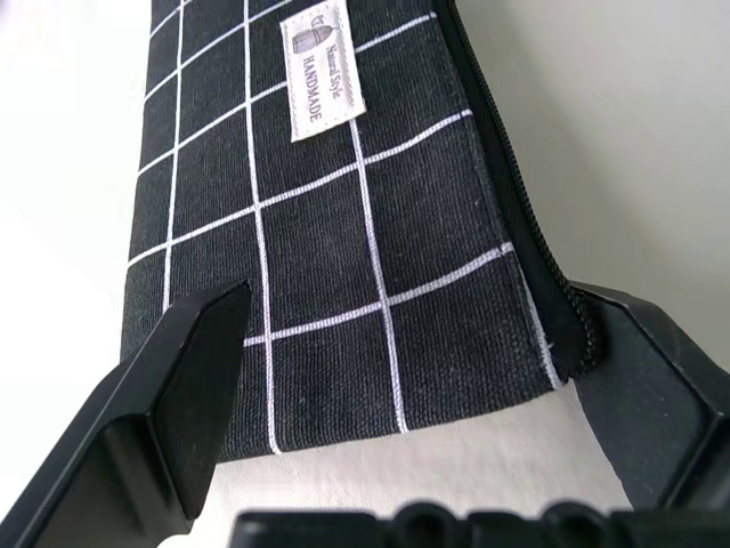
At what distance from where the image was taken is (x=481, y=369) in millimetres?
91

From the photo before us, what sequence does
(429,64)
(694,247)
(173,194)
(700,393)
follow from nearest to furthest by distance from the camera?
(700,393) < (694,247) < (429,64) < (173,194)

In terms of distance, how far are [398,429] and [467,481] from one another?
0.024 meters

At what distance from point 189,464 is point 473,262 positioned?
6.7cm

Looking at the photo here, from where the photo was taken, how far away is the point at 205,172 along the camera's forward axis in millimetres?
151

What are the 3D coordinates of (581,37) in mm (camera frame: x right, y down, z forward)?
(60, -66, 123)

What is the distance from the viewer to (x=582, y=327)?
83 millimetres

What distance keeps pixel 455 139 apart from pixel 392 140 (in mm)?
18

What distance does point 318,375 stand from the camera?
109 millimetres

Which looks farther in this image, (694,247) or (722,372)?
(694,247)

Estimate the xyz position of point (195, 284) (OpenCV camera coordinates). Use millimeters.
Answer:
(-50, 3, 133)

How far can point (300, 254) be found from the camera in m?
0.122

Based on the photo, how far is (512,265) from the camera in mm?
92

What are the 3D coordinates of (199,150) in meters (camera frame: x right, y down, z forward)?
(-0.058, -0.044, 0.157)

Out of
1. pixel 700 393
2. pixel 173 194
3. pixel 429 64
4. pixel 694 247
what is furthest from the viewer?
pixel 173 194

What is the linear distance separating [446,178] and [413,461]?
7.1cm

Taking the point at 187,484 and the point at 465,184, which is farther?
the point at 465,184

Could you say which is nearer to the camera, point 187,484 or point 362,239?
point 187,484

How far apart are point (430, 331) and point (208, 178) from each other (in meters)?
0.095

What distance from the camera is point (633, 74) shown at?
11.4 cm

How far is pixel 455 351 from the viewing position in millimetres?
95

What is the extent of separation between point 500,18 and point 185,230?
0.119 meters

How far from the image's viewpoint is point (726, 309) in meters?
0.086
